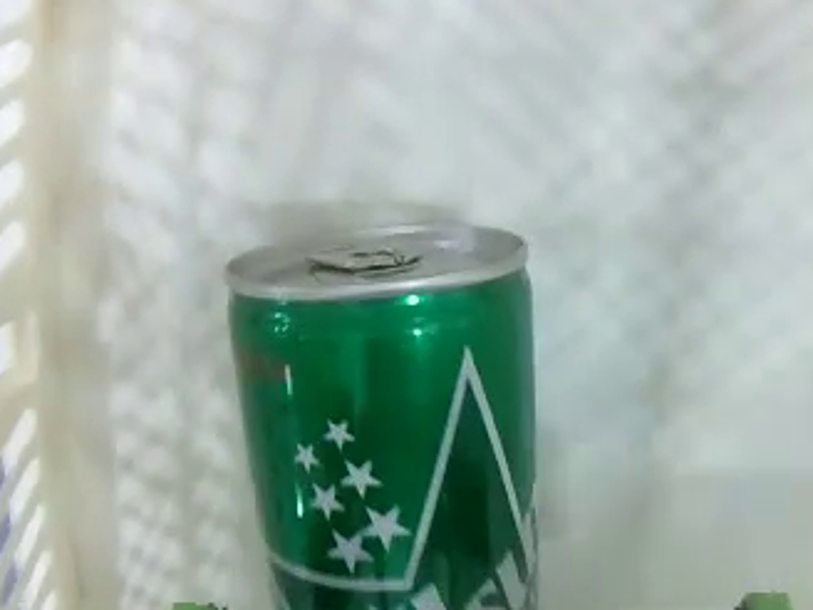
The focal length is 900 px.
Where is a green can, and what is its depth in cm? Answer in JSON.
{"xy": [380, 338], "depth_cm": 12.7}
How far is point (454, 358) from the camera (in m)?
0.130
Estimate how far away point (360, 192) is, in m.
0.171
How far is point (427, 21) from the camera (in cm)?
16.0
